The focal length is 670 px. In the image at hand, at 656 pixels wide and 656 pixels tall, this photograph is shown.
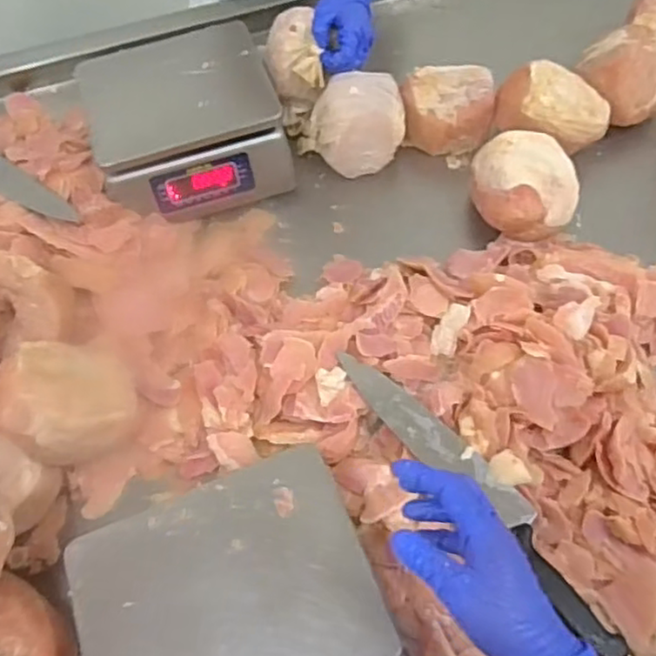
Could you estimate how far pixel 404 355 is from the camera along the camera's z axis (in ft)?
2.40

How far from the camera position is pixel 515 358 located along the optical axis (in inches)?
26.91

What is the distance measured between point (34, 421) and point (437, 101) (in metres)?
0.61

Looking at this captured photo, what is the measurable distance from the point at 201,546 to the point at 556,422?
0.35 m

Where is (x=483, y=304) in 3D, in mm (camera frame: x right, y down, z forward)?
(169, -25, 732)

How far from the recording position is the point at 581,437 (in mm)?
635

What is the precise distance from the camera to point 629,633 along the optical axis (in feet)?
1.89

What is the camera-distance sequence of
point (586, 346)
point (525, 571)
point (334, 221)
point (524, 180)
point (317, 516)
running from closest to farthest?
point (525, 571) → point (317, 516) → point (586, 346) → point (524, 180) → point (334, 221)

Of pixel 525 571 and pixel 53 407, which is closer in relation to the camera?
pixel 525 571

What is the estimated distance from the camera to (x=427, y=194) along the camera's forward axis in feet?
2.90

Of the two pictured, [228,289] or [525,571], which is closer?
[525,571]

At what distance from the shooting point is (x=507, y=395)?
2.247 ft

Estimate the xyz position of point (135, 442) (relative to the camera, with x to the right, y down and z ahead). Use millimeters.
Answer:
(-197, 117, 688)

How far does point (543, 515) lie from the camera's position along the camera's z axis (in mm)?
629

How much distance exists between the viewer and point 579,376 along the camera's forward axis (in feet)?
2.16

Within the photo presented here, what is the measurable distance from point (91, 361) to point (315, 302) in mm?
251

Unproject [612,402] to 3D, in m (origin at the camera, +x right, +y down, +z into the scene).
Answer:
(0.275, 0.072, 0.653)

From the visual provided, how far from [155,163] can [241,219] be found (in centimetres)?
12.7

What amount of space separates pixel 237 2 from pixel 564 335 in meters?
0.70

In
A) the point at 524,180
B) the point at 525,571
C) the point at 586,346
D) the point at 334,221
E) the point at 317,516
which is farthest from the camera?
the point at 334,221

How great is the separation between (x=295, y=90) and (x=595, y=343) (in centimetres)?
48.9

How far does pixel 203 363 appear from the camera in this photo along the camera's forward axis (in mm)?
725

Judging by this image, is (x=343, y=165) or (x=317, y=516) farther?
(x=343, y=165)
